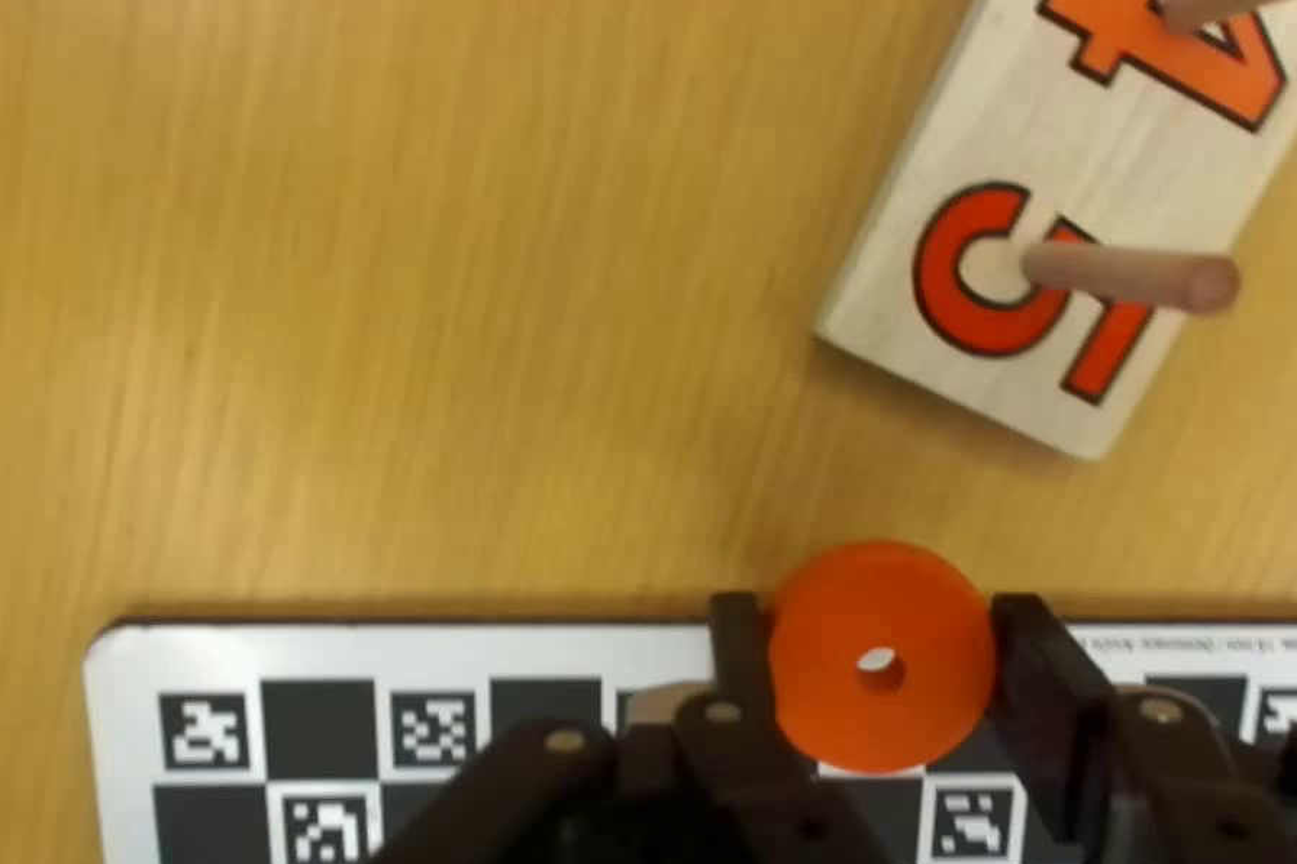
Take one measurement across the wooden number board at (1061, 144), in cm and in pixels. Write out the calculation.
True span ≈ 5.4 cm
Edge pixels: (938, 81), (1234, 232)
Apparent span = √((1234 - 938)² + (232 - 81)²) = 332 px
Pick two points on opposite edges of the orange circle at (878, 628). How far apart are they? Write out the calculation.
True span ≈ 3.7 cm
Edge pixels: (869, 543), (895, 771)
Apparent span = √((895 - 869)² + (771 - 543)²) = 229 px
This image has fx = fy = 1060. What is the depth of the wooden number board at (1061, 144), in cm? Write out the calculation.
Depth = focal length · true span / apparent span = 1060 · 5.4 / 332 = 17.2 cm
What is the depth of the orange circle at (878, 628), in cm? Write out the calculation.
Depth = focal length · true span / apparent span = 1060 · 3.7 / 229 = 17.1 cm
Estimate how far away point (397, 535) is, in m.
0.185
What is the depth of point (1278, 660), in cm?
19.7
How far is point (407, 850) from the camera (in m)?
0.100
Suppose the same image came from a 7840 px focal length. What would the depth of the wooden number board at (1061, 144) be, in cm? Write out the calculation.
Depth = focal length · true span / apparent span = 7840 · 5.4 / 332 = 127.5 cm
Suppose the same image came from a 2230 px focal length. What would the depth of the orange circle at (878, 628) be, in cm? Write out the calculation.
Depth = focal length · true span / apparent span = 2230 · 3.7 / 229 = 36.0 cm
